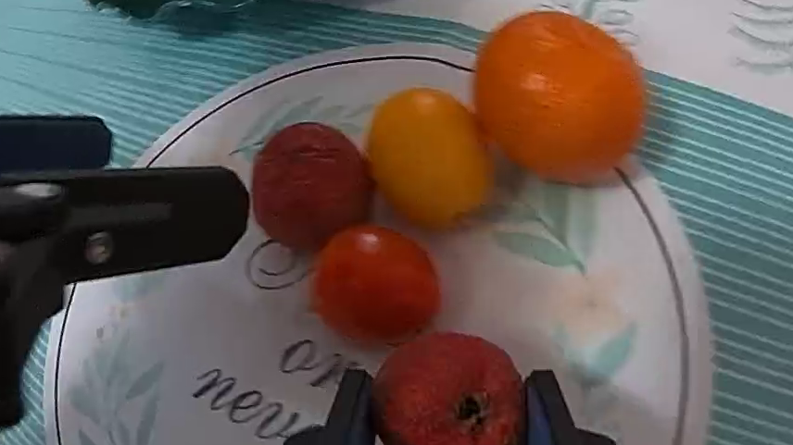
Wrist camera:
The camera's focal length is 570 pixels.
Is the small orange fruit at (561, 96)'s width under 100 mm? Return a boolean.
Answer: true
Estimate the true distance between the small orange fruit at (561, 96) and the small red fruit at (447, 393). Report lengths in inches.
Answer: That's roughly 2.7 in.
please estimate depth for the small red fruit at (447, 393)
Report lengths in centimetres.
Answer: Its depth is about 10.4 cm.
